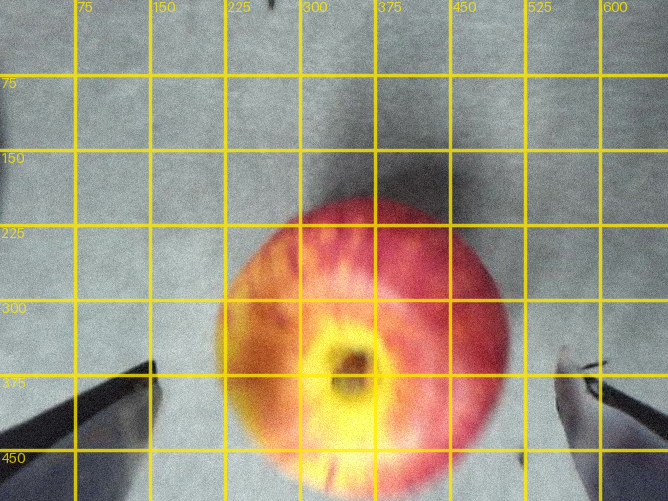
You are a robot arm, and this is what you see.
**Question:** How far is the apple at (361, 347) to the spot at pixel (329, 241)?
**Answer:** Around 2.5 centimeters, point to point.

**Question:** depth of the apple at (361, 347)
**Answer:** Its depth is about 12.6 centimeters.

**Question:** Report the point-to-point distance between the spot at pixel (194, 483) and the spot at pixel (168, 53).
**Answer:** That's roughly 14.7 centimeters.

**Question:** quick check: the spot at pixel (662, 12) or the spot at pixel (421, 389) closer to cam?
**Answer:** The spot at pixel (421, 389) is nearer.

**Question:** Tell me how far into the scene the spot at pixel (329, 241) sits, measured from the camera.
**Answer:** I'd say 12.5 centimeters.

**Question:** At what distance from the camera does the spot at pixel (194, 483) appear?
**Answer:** Its depth is about 19.7 centimeters.

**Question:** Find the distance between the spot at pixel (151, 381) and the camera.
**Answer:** The camera is 12.4 centimeters from the spot at pixel (151, 381).

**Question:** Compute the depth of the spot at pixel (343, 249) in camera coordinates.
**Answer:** Approximately 12.3 centimeters.

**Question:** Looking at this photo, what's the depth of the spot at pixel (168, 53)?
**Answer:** About 19.9 centimeters from the camera.

